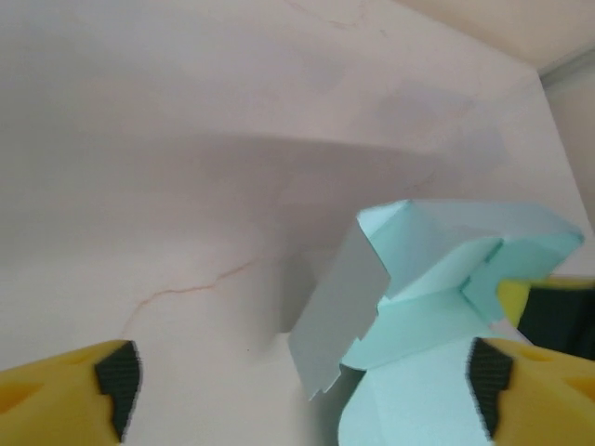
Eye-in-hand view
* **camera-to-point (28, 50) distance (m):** 0.19
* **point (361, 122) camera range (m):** 0.32
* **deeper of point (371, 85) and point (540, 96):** point (540, 96)
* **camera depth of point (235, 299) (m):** 0.21
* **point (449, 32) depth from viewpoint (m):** 0.48
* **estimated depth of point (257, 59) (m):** 0.27
